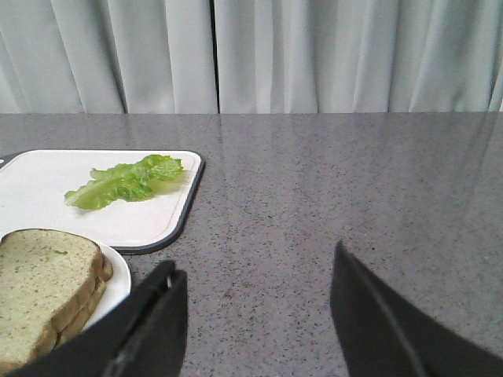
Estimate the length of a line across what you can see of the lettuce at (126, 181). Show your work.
True size ≈ 15.0 cm
Edge pixels: (65, 197), (182, 168)
Apparent size = √((182 - 65)² + (197 - 168)²) = 121 px
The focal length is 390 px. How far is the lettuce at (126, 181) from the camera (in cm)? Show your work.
Distance = focal length × true size / apparent size = 390 × 15.0 / 121 = 48.3 cm
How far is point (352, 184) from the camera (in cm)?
53.8
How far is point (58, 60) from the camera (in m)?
0.757
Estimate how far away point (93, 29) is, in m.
0.723
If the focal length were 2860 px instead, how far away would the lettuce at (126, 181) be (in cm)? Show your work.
Distance = focal length × true size / apparent size = 2860 × 15.0 / 121 = 354.5 cm
